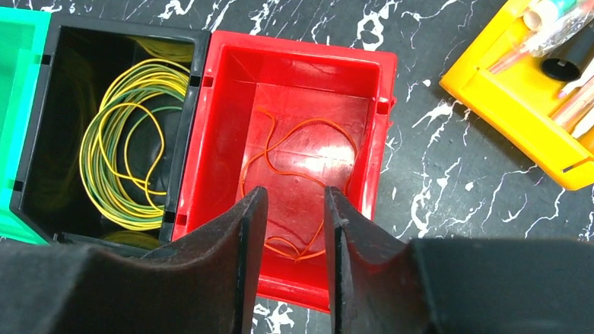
Is the black cap located at (564, 64) positioned less than 46 centimeters from the arm's fingertips? Reply YES or NO.
YES
How far would the fingers have to move in a straight line to touch the green plastic bin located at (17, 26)?
about 25.8 centimeters
